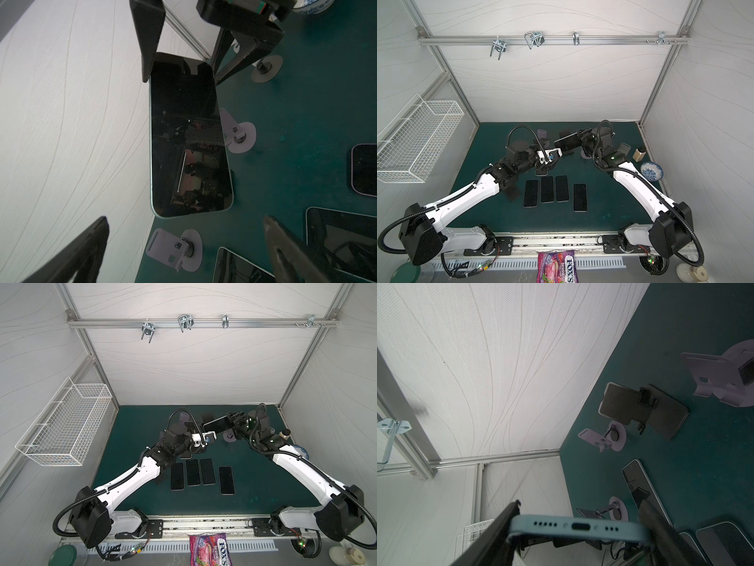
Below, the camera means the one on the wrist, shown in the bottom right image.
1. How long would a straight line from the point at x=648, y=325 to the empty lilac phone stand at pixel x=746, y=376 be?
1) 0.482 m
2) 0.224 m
2
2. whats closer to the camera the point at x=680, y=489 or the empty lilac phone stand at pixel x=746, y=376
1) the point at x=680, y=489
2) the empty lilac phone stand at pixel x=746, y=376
2
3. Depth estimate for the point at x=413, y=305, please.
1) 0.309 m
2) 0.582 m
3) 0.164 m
1
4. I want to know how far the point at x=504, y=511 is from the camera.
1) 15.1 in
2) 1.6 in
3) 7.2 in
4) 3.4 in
4
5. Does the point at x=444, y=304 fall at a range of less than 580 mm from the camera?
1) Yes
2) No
1
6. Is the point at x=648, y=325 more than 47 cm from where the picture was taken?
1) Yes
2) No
2
